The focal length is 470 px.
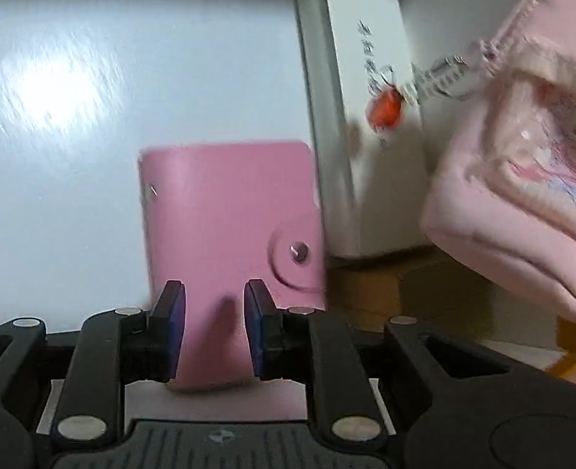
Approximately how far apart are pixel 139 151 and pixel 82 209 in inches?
1.39

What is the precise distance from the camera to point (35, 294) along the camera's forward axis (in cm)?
16.9

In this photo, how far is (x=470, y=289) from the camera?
0.679ft

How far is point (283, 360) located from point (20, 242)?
12.4 cm

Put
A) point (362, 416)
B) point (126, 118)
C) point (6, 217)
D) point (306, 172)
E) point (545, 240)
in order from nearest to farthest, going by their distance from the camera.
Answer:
1. point (362, 416)
2. point (545, 240)
3. point (6, 217)
4. point (126, 118)
5. point (306, 172)

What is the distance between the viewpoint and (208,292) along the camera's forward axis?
0.606ft

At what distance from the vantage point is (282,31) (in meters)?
0.22

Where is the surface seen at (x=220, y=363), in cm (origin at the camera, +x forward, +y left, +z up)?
(18.2, 2.6, -5.2)

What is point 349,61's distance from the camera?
0.685 feet

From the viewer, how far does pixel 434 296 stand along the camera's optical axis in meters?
0.20

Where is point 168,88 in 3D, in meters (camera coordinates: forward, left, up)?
(0.197, 0.053, 0.065)

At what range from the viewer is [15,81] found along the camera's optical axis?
165mm

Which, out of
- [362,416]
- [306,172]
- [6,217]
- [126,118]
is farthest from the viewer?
[306,172]

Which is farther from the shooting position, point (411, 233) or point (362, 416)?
point (411, 233)

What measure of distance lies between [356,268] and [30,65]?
176 millimetres

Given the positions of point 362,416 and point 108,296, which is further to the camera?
point 108,296

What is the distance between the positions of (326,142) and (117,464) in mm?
188

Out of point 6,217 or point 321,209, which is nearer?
point 6,217

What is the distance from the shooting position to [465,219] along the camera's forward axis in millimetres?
132

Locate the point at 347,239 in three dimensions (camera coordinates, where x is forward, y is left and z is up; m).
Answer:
(0.216, -0.028, -0.003)

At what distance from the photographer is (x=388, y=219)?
0.22m

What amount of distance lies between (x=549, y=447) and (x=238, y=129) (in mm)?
186
